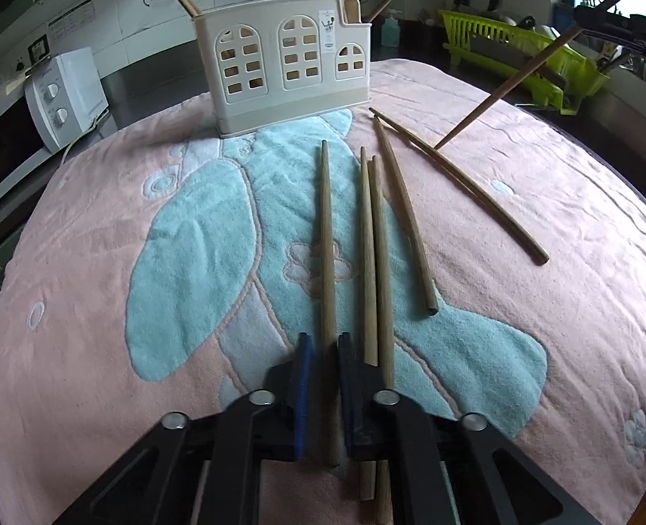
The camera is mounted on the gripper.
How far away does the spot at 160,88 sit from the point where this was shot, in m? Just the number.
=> 0.714
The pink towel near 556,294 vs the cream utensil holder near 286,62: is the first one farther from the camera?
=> No.
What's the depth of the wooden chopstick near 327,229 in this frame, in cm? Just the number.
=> 17.2
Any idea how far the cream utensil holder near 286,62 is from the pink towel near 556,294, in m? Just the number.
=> 0.308
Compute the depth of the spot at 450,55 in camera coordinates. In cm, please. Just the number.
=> 67.5
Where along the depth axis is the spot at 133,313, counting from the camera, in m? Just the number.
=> 0.142
